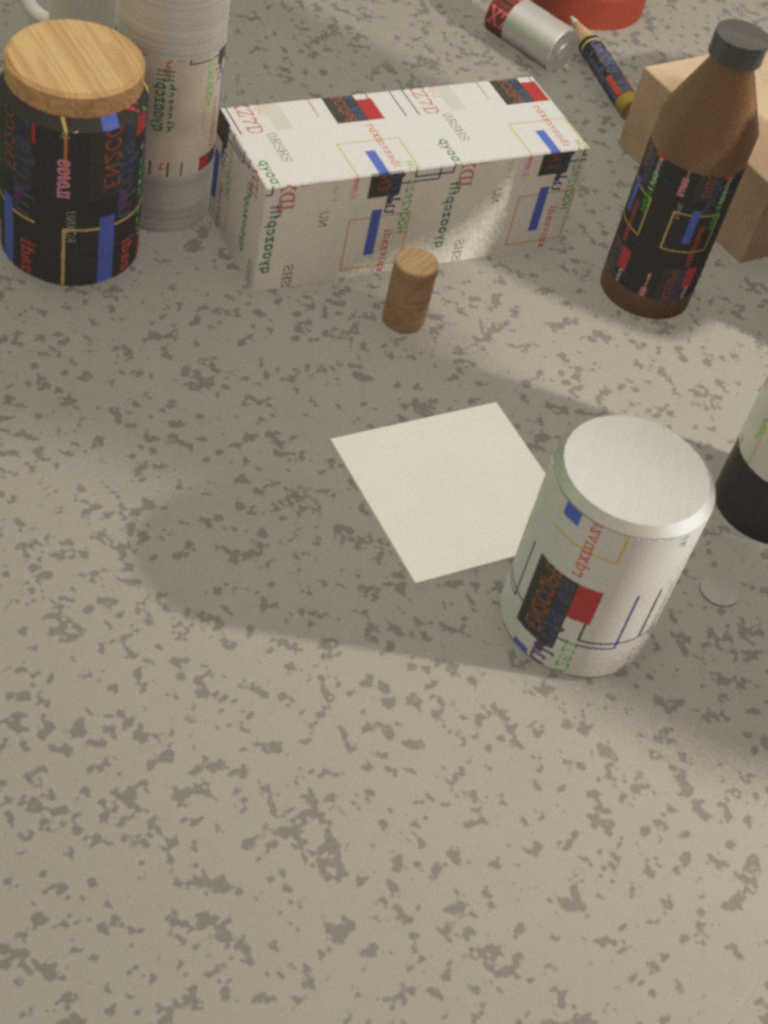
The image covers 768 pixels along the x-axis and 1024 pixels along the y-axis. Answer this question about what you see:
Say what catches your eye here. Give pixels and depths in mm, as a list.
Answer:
- jar (72,151): 775 mm
- bottle (687,177): 844 mm

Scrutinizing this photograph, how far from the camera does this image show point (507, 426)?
0.83 meters

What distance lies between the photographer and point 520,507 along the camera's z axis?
79.2 cm

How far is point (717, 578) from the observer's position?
783 mm

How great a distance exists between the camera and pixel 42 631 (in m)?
0.69

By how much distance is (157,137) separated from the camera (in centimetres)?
84.3

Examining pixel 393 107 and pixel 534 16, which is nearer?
pixel 393 107

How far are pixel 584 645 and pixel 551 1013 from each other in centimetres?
16.9

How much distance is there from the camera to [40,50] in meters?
0.77

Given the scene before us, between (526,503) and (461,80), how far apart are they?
0.40m

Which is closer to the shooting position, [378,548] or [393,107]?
[378,548]

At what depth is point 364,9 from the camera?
3.606ft

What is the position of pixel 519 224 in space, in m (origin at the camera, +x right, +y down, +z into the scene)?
(0.082, -0.174, 0.921)

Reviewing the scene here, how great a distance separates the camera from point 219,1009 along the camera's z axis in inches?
23.15

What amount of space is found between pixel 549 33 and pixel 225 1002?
72.8 centimetres

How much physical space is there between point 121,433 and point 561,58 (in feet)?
1.59

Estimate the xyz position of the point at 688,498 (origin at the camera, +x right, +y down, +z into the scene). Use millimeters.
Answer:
(132, -6, 662)

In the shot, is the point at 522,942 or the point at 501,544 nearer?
the point at 522,942
